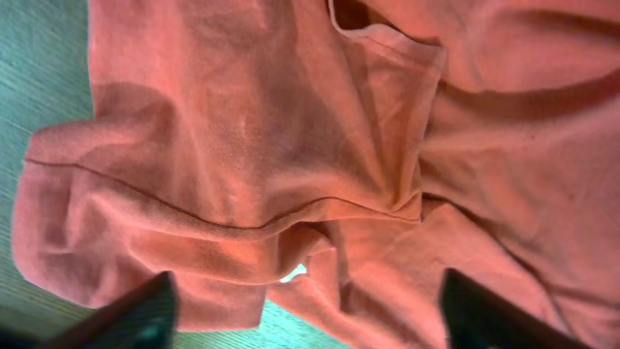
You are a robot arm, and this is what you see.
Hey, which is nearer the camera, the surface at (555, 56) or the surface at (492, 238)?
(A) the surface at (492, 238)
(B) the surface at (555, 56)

B

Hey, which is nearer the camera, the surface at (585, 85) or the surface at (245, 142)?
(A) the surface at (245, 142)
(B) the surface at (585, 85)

A

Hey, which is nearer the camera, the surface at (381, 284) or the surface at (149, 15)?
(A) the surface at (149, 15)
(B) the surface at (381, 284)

A

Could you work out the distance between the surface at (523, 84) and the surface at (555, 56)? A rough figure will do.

1 inch

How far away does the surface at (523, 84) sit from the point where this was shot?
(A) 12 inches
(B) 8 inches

B

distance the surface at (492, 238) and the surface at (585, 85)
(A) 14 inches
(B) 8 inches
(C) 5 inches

C

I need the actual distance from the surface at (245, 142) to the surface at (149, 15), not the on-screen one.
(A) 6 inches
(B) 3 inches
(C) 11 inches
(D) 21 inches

B

